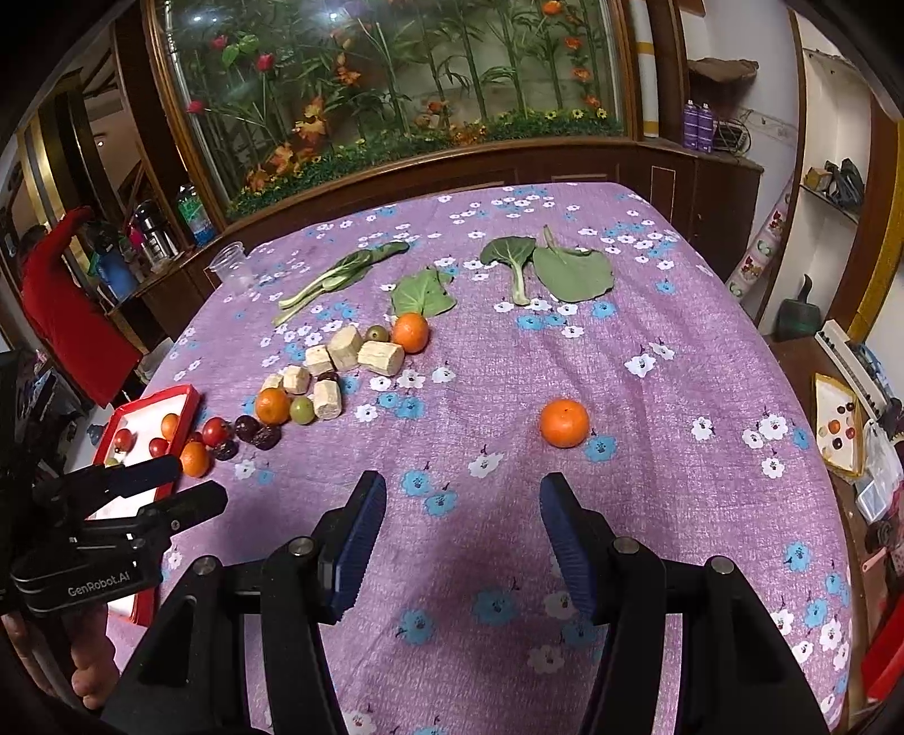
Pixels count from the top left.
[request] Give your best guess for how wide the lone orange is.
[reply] about 1.4 in
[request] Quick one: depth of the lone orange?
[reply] about 8.8 in
